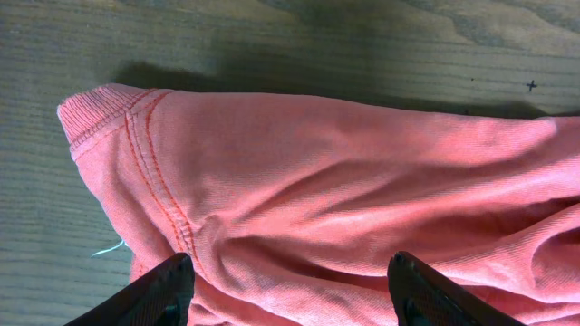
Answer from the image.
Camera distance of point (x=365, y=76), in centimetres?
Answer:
15.0 cm
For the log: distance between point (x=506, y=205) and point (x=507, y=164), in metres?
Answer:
0.022 m
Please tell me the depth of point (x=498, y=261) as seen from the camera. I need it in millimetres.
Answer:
147 mm
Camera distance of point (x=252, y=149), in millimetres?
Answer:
135 mm
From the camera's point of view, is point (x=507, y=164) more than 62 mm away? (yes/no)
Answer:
Yes
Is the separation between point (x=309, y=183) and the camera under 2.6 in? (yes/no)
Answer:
No
